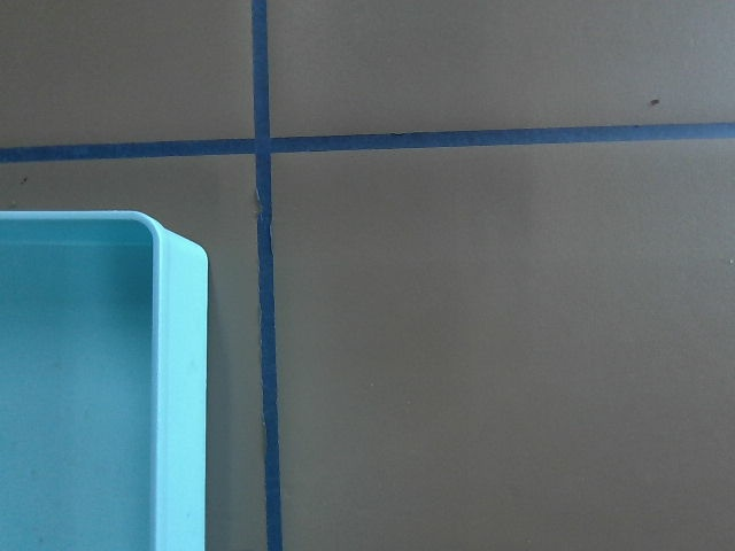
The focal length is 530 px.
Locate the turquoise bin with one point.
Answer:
(179, 402)

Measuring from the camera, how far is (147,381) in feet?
1.150

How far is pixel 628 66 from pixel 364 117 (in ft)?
0.591

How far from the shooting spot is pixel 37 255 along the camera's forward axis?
352 mm

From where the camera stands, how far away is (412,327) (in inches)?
13.93

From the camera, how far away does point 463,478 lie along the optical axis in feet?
1.157

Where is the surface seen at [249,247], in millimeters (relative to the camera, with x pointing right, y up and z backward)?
(-80, 18, -355)

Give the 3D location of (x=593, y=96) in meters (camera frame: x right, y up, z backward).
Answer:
(0.150, 0.118, -0.354)

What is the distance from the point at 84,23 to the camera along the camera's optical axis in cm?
35.7

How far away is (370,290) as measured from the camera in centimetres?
35.4

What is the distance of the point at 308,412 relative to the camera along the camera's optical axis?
1.160ft

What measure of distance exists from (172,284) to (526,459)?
250 millimetres

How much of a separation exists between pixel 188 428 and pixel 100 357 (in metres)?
0.092

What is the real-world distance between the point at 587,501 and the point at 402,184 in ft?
0.800

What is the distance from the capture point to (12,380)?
1.152 feet
